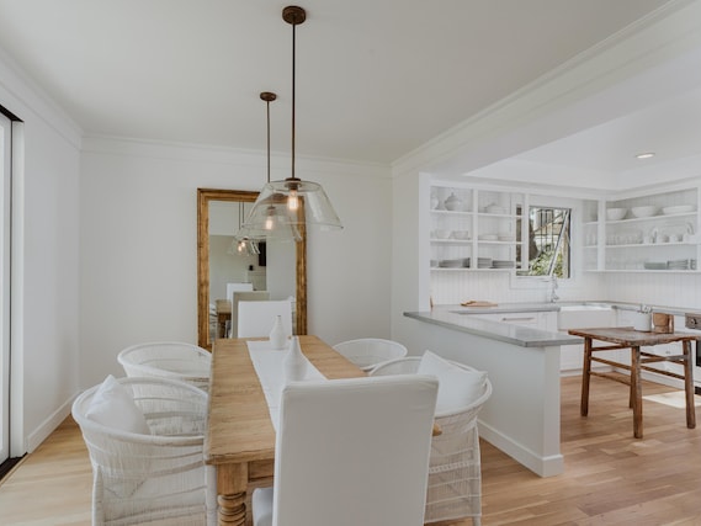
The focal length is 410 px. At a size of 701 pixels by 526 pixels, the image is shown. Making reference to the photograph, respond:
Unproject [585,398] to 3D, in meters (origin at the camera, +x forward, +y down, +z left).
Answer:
(3.65, 1.20, -2.08)

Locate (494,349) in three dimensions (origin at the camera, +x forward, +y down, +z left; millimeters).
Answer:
(3035, 639, -1067)

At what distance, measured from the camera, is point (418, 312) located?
4.01 meters

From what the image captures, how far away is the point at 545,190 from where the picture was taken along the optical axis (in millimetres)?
5231

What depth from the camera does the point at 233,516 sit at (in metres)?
1.27

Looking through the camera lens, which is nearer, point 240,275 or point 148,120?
point 148,120

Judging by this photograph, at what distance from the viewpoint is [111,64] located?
7.62 ft

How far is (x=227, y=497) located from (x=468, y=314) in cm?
360

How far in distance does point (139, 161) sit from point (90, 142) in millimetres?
422

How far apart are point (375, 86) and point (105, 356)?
10.8 feet

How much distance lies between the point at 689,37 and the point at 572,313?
3711mm

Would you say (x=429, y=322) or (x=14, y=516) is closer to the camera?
(x=14, y=516)

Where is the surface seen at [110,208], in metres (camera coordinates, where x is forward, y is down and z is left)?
(3.66, -0.50, 2.20)

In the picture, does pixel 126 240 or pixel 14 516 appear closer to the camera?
pixel 14 516

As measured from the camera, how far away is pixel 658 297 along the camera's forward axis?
5202 millimetres

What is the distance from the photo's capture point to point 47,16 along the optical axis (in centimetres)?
188

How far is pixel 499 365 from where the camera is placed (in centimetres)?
298

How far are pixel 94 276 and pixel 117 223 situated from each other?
521 millimetres

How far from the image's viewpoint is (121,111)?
304cm

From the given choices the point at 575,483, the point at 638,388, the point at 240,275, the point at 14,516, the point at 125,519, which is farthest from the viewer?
the point at 240,275

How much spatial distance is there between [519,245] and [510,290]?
61cm

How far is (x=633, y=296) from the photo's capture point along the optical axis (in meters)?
5.49

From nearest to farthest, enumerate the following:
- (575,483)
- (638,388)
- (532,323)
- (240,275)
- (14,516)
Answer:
(14,516)
(575,483)
(638,388)
(240,275)
(532,323)
